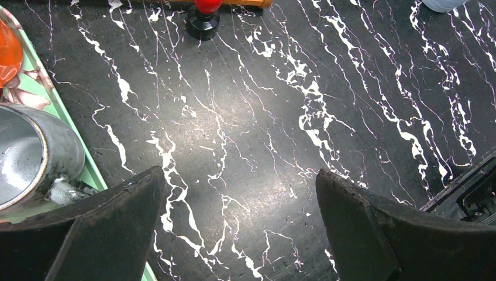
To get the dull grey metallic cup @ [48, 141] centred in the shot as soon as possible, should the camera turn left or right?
Left.
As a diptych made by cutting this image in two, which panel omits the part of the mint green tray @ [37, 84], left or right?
Right.
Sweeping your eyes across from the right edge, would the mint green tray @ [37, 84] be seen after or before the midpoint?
After.
